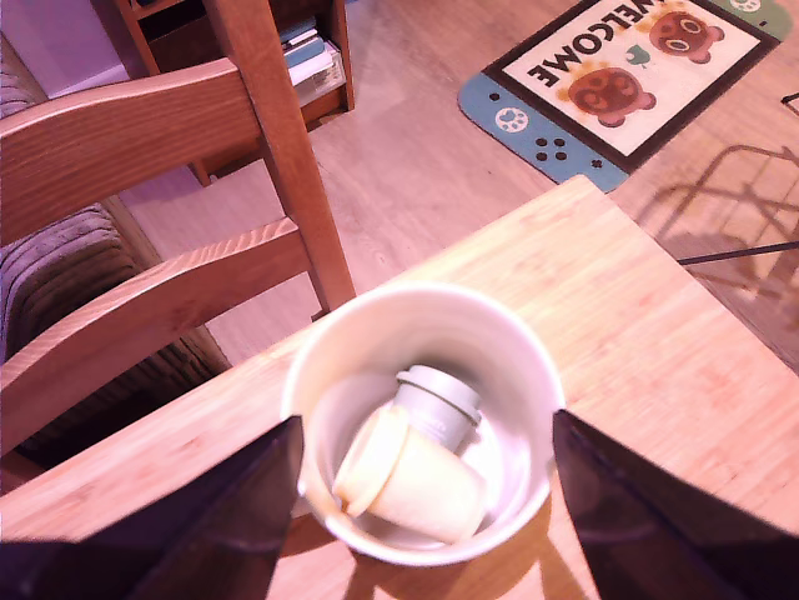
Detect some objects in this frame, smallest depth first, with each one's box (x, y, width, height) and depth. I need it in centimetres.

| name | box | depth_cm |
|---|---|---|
| beige cup | [333, 406, 153, 138] | 15.8 |
| gray cup | [393, 365, 88, 87] | 19.1 |
| wooden chair | [0, 0, 355, 480] | 31.5 |
| book | [285, 35, 40, 33] | 115.6 |
| blue welcome mat | [459, 0, 333, 191] | 136.3 |

